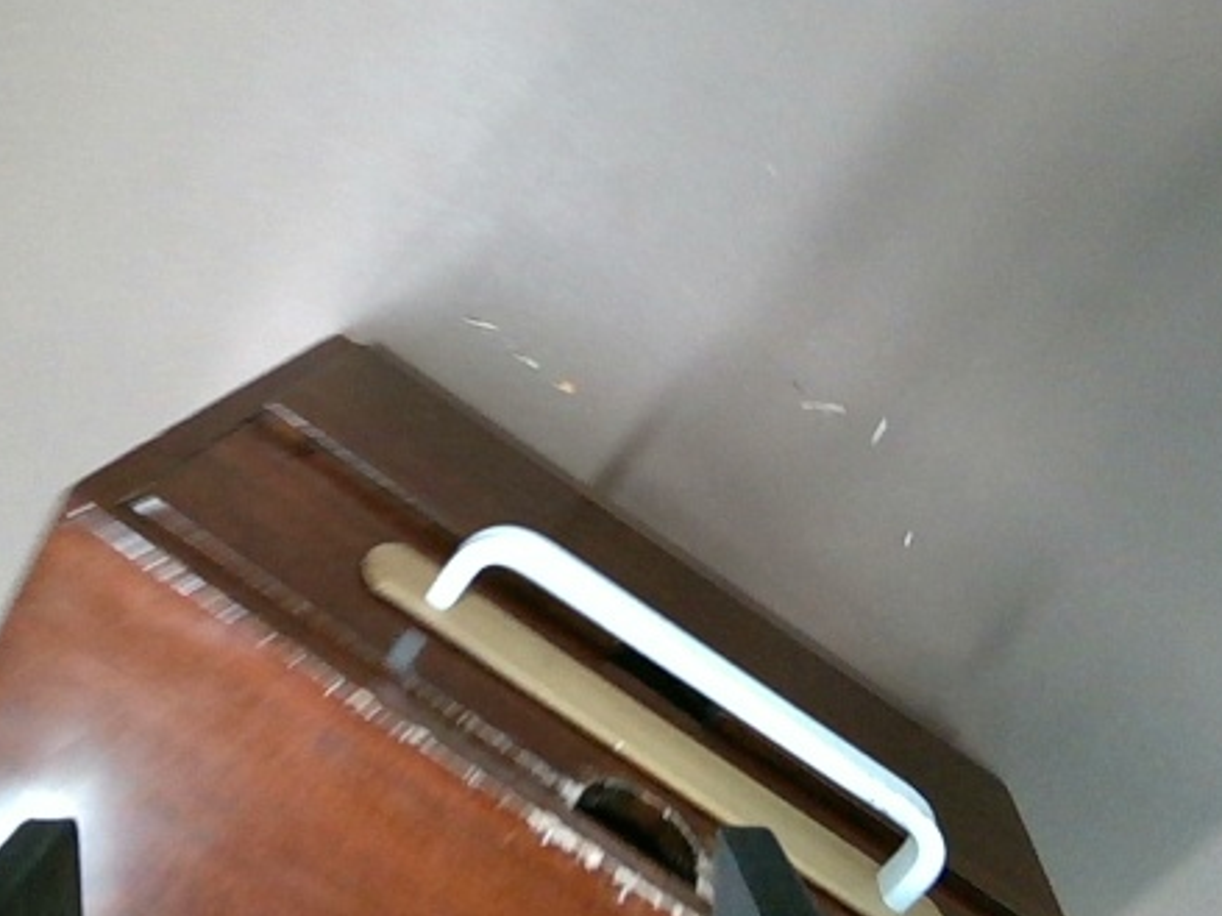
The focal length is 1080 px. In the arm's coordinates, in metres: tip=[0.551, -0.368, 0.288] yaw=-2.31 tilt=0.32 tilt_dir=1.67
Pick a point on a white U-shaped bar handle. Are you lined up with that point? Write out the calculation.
White U-shaped bar handle: at (519, 549)
Going straight down, the gripper lands at: (598, 366)
Error right in the image ≈ -0.005 m
Error up in the image ≈ -0.013 m
Image right, in the arm's axes = (cos(yaw), sin(yaw)) = (cos(-2.31), sin(-2.31)) = (-0.674, -0.739)
Image up, in the arm's axes = (-sin(yaw), cos(yaw)) = (0.739, -0.674)
Move = error right * image right + error up * image up = -0.005 * (-0.674, -0.739) + (-0.013) * (0.739, -0.674) = (-0.006, 0.012) m
New position = tip + move = (0.551, -0.368) + (-0.006, 0.012) = (0.545, -0.356) m
Distance to move = sqrt((-0.006)^2 + 0.012^2) = 0.013 m
Lined up (within 0.02 m)? 0.013 < 0.02, so yes
